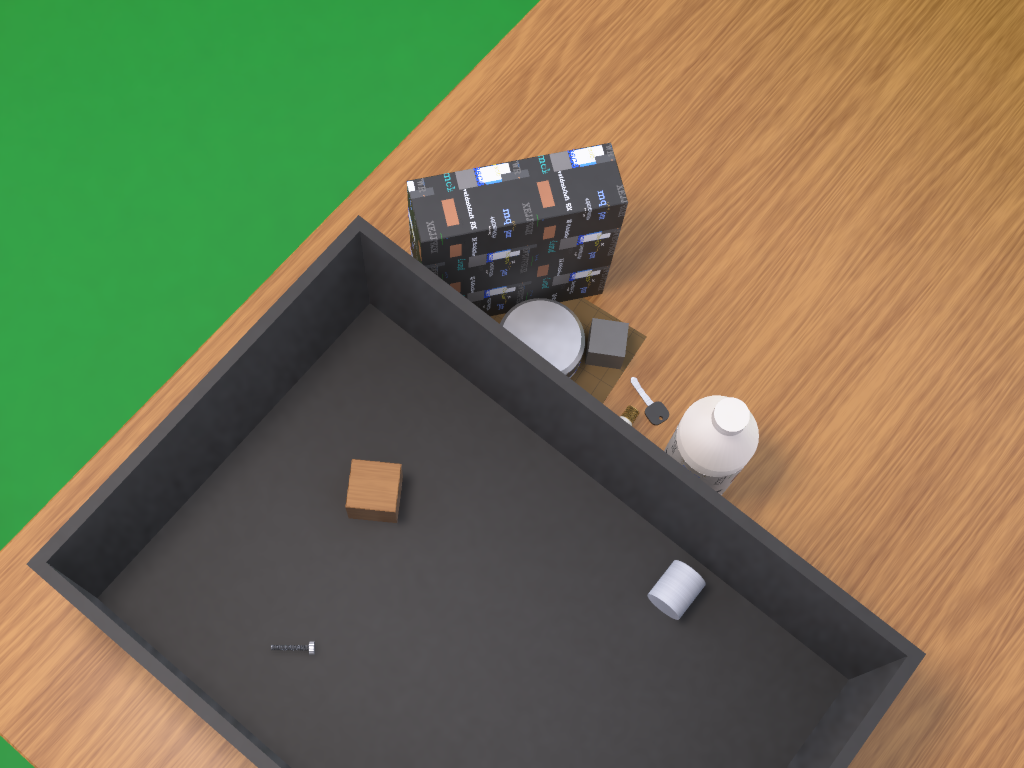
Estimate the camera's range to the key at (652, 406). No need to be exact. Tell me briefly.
Seen from the camera, the key at (652, 406) lies at a depth of 1.3 metres.
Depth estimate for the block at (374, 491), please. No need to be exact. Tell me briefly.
The camera is separated from the block at (374, 491) by 1.2 metres.
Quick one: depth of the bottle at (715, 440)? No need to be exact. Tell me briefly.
The estimated depth of the bottle at (715, 440) from the camera is 1.2 metres.
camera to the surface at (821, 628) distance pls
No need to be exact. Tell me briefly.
The surface at (821, 628) has a depth from the camera of 1.2 metres.
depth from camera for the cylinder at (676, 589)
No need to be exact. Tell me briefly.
Looking through the camera, the cylinder at (676, 589) is about 1.2 metres away.
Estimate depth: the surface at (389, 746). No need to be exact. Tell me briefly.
The camera is separated from the surface at (389, 746) by 1.2 metres.
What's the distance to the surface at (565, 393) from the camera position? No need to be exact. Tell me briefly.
From the viewpoint of this photo, the surface at (565, 393) is 1.1 metres away.
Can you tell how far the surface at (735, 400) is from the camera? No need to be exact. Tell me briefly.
The distance from the camera to the surface at (735, 400) is 1.1 metres.
